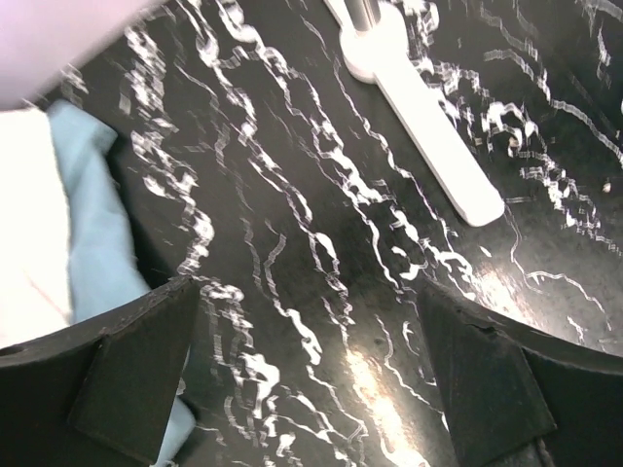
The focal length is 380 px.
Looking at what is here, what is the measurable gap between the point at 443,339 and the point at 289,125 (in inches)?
11.41

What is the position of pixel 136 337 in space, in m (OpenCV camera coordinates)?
(-0.045, 0.025, 0.096)

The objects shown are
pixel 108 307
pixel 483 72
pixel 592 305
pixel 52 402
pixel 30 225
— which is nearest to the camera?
pixel 52 402

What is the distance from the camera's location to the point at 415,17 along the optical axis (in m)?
0.347

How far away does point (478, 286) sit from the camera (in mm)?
308

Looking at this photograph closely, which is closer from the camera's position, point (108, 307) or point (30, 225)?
point (108, 307)

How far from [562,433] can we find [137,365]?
94mm

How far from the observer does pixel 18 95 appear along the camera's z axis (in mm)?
443

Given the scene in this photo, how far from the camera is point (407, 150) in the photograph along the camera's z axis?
0.335 metres

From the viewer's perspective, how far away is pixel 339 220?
1.128ft

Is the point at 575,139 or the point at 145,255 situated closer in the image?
the point at 575,139

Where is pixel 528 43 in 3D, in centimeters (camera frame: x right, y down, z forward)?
(18.3, -16.5, 31.9)

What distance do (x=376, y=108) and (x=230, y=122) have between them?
0.481 feet

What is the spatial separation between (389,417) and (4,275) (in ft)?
1.251

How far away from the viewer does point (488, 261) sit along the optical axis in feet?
1.012

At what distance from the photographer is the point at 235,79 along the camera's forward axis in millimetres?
388

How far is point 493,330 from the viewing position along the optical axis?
0.092m

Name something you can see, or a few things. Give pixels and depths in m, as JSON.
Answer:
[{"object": "glossy counter", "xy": [292, 243], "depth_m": 0.353}]
